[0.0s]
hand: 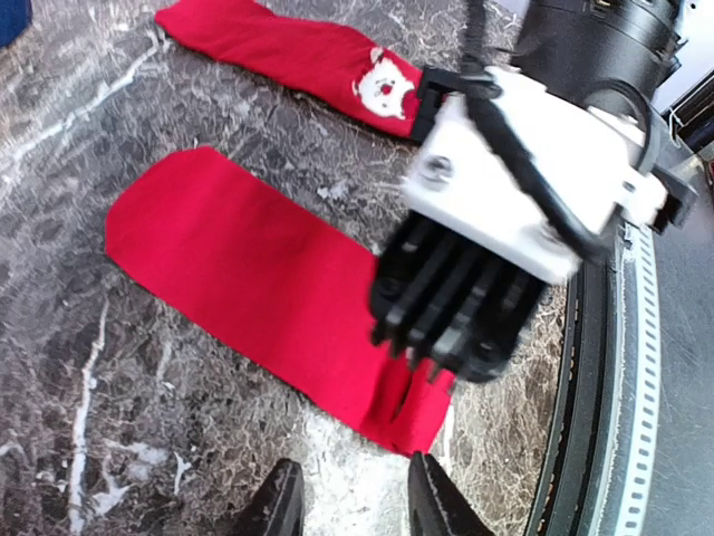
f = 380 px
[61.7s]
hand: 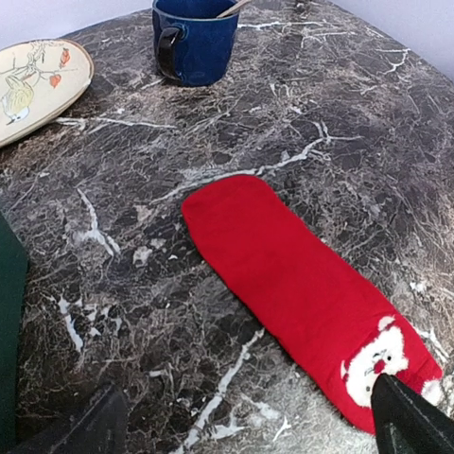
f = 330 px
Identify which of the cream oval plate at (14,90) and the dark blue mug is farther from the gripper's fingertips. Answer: The cream oval plate
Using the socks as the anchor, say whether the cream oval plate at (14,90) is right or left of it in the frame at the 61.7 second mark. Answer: Left
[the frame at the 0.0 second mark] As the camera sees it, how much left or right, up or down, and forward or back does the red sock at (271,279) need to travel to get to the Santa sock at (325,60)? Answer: Right 0.021 m, up 0.148 m, forward 0.061 m
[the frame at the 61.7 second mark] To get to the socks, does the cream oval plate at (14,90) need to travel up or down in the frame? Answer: Down
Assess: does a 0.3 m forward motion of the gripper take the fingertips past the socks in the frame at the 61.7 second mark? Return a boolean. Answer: True
